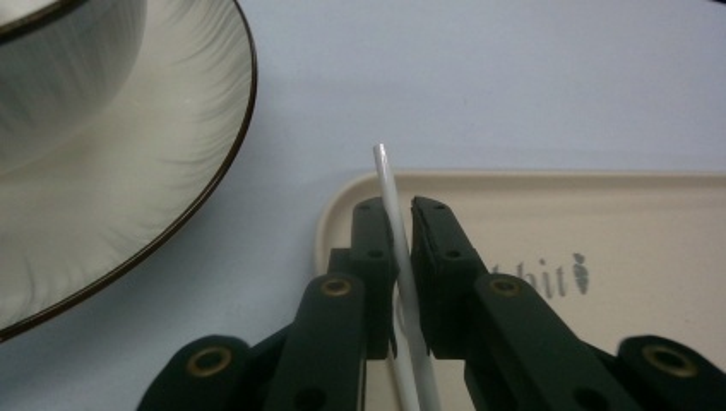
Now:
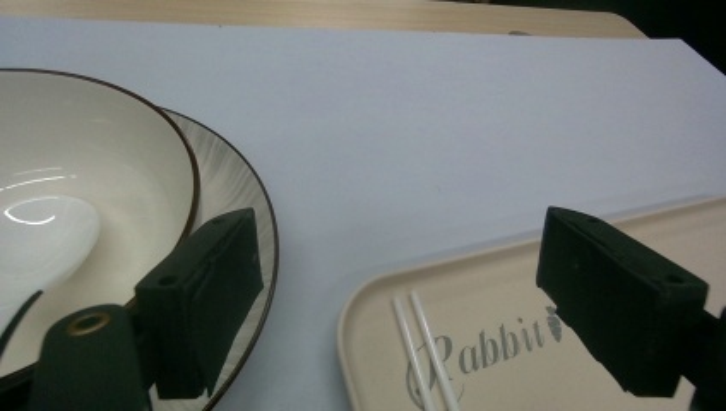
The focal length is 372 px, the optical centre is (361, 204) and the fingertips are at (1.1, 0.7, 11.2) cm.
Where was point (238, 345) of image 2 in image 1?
[172, 210]
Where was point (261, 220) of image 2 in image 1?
[238, 67]
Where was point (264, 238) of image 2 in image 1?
[237, 89]
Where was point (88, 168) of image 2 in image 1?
out of view
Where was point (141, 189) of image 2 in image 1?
out of view
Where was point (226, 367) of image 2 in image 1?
[152, 231]
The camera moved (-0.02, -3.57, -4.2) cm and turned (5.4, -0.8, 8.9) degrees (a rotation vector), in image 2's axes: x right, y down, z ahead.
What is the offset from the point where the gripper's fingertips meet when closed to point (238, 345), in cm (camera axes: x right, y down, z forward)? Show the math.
Match in image 1: (172, 210)
Lens distortion: small
With the camera's turn undone = (172, 210) rotated by (-5.4, 0.8, -8.9) degrees = (183, 274)
Parallax in y = 274 − 345 = -71 px
Pixels from centre = 274 − 204 = 70 px
Depth = (focal length × move down − pixels from centre × move ahead) / parallax = (372 × (-3.57) − 70 × (-4.2)) / (-71) = (-1328.04 − (-294)) / (-71) = -1034.04 / (-71) = 14.6 cm
Right of the camera = (x − centre x) × depth / focal length = (238 − 361) × 14.6 / 372 = -4.8 cm
Down from the camera = (y − centre y) × depth / focal length = (345 − 204) × 14.6 / 372 = 5.5 cm
From the fingertips = (right, down, depth) − fingertips = (-4.8, 5.5, 14.6) − (1.1, 0.7, 11.2) = (-5.9, 4.8, 3.4) cm
Between the fingers? no
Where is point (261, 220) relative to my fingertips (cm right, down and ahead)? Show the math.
Match in image 1: (238, 67)
Lens distortion: small
With the camera's turn undone = (238, 67) rotated by (-5.4, 0.8, -8.9) degrees = (231, 125)
Parallax in y = 125 − 220 = -95 px
Pixels from centre = 125 − 204 = -79 px
Depth = (focal length × move down − pixels from centre × move ahead) / parallax = (372 × (-3.57) − (-79) × (-4.2)) / (-95) = (-1328.04 − 331.8) / (-95) = -1659.84 / (-95) = 17.5 cm
Right of the camera = (x − centre x) × depth / focal length = (261 − 361) × 17.5 / 372 = -4.7 cm
Down from the camera = (y − centre y) × depth / focal length = (220 − 204) × 17.5 / 372 = 0.8 cm
From the fingertips = (right, down, depth) − fingertips = (-4.7, 0.8, 17.5) − (1.1, 0.7, 11.2) = (-5.8, 0.1, 6.3) cm
Between the fingers? no
